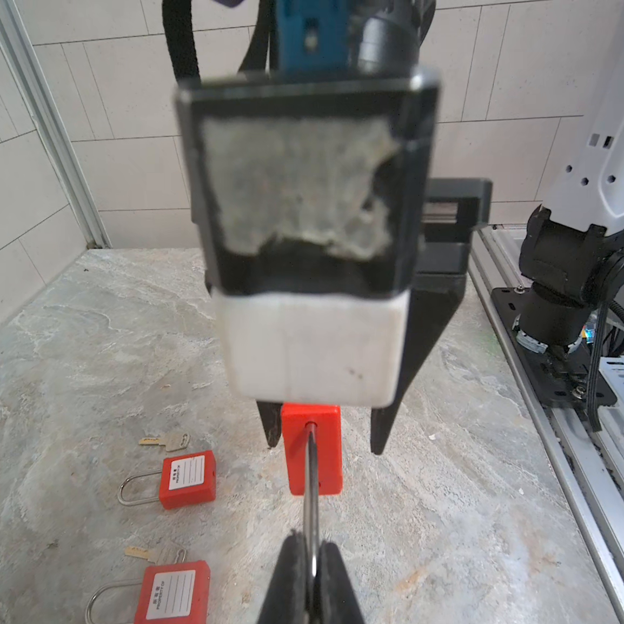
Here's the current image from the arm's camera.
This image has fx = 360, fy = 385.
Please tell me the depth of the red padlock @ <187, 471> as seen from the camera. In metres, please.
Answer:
0.329
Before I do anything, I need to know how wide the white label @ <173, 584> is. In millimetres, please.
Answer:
31
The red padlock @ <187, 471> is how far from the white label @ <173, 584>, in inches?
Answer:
3.4
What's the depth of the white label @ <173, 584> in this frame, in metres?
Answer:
0.263
